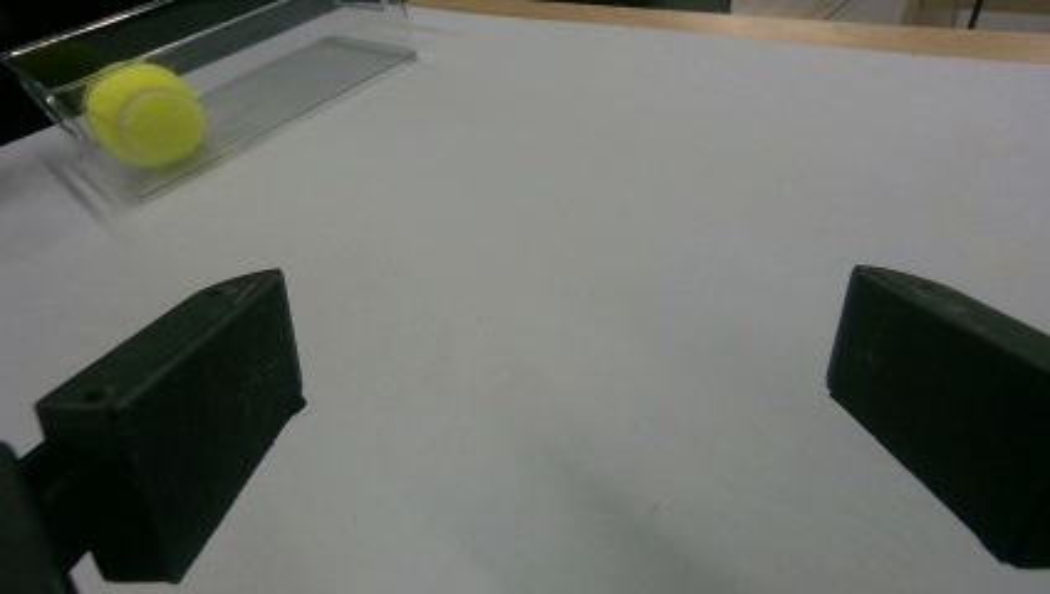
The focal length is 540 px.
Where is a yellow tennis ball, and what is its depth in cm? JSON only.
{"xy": [147, 112], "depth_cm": 34.0}
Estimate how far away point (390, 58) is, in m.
0.451
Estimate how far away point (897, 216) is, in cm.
22.4
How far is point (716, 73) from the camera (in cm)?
35.6
